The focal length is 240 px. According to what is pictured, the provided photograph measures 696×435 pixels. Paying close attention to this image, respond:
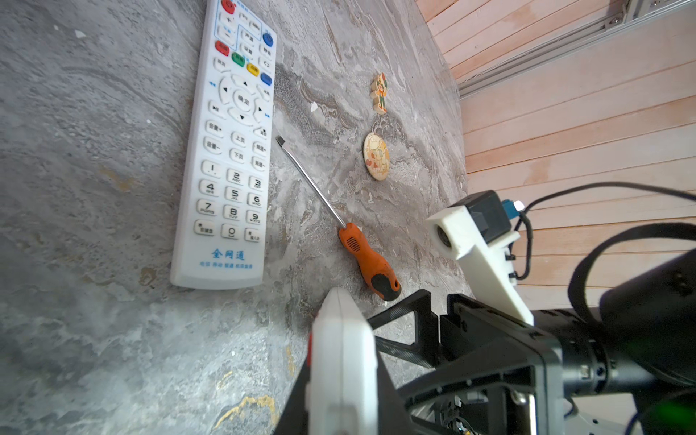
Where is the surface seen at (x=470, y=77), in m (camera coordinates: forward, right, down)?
(0.767, 0.410, -0.434)

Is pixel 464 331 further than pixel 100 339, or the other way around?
pixel 464 331

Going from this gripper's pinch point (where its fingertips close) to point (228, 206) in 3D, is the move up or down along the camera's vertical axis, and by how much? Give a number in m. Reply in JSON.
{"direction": "up", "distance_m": 0.061}

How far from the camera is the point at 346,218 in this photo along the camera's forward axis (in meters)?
0.262

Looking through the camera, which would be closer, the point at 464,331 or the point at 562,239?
the point at 464,331

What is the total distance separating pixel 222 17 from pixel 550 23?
0.833 metres

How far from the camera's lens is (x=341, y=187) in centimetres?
26.0

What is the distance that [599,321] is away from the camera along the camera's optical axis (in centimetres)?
17.2

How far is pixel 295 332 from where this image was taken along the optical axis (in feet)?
0.645

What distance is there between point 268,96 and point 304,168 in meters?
0.063

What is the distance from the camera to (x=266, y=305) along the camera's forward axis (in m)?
0.179

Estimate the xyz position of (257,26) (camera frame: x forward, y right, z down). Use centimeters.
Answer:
(17.7, -6.0, -13.5)

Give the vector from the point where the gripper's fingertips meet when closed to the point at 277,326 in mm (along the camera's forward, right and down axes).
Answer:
(91, -47, 21)

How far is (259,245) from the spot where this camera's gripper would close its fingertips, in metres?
0.088

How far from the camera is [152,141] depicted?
136 millimetres

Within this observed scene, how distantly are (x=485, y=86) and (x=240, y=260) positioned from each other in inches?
35.73

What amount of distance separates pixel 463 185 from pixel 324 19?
1.820 ft

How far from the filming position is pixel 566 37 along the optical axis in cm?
63.3

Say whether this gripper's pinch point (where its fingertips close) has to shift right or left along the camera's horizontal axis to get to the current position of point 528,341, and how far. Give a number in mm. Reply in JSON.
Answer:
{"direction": "right", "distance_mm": 104}

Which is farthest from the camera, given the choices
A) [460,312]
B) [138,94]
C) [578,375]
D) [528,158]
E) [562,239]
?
[528,158]

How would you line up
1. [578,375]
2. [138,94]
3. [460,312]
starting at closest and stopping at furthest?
[138,94] → [578,375] → [460,312]

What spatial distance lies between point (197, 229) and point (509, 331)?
7.39 inches

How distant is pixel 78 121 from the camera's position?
115 mm

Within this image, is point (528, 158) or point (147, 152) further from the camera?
point (528, 158)

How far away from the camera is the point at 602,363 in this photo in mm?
162

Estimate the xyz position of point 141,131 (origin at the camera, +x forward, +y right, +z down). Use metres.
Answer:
(0.133, -0.108, -0.047)

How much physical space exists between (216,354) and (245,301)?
0.033m
